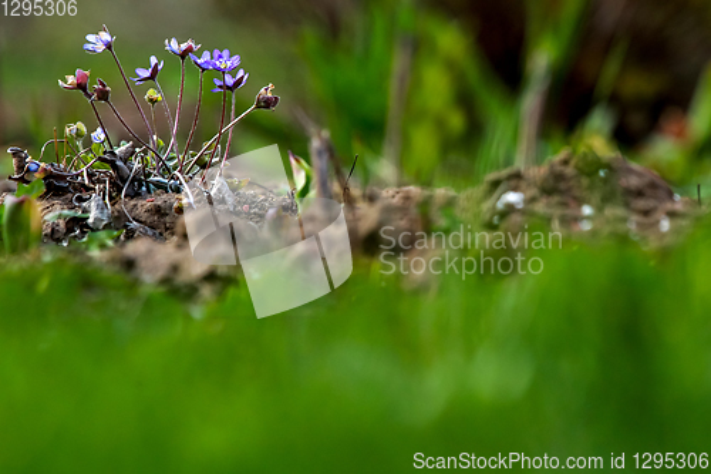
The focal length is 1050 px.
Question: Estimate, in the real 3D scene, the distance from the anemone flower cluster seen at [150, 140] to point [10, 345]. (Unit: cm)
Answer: I get 29.8 cm.

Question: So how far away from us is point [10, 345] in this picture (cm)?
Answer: Looks like 52.8 cm.

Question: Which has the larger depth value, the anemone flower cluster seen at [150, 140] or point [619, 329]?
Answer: I'd go with the anemone flower cluster seen at [150, 140].

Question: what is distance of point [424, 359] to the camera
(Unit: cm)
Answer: The depth is 52.1 cm.

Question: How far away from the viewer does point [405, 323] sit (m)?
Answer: Estimated at 0.532 m.

